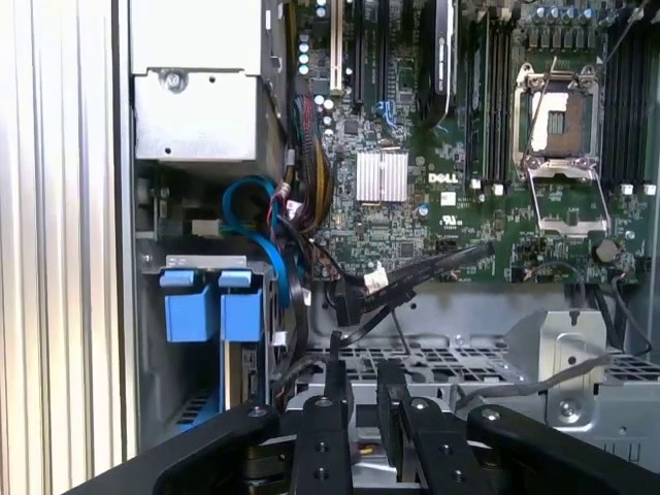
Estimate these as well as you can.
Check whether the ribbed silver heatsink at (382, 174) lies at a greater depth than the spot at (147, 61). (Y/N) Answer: Y.
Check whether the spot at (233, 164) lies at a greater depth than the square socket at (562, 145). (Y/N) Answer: N.
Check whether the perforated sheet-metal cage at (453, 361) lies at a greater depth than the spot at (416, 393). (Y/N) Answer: Y.
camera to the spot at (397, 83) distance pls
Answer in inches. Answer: 13.8 in from the camera.
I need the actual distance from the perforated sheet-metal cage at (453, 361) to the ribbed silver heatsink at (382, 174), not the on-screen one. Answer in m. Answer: Close to 0.167 m.
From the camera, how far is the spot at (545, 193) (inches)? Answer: Approximately 14.2 in.
